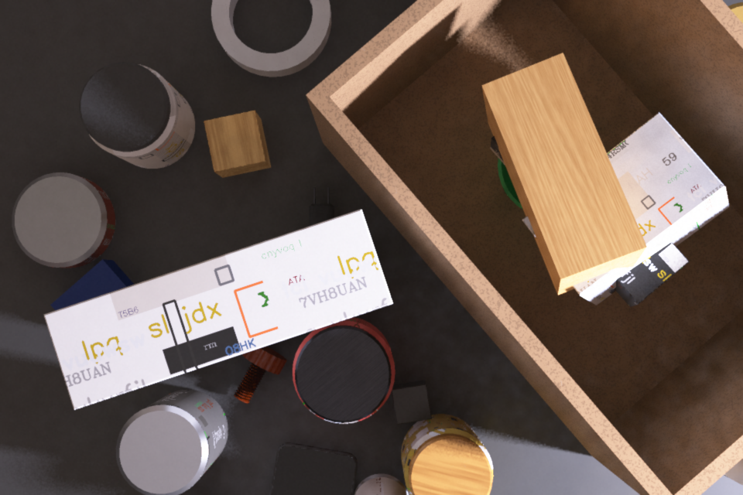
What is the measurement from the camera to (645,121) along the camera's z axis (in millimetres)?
838

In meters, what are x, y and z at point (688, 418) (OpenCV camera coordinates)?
(0.247, 0.134, 0.706)

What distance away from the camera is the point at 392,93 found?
804 millimetres

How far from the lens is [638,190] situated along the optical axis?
667 mm

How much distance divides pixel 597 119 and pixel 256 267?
0.450 meters

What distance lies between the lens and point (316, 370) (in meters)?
0.728

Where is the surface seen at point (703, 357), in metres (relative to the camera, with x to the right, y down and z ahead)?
(0.293, 0.097, 0.799)

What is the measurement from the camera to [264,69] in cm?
81.8

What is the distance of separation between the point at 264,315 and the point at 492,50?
0.438 metres

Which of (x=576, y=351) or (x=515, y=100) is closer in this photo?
(x=515, y=100)

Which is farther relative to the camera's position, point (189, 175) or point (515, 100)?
point (189, 175)

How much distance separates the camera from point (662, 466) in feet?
2.178

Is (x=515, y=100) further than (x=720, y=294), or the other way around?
(x=720, y=294)

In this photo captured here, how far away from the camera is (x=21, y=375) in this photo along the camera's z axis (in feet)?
2.732

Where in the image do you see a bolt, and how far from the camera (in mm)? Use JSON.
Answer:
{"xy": [258, 370], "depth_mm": 809}

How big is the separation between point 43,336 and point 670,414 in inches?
21.94

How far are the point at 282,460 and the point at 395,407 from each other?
0.116m

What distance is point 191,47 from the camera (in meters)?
0.843
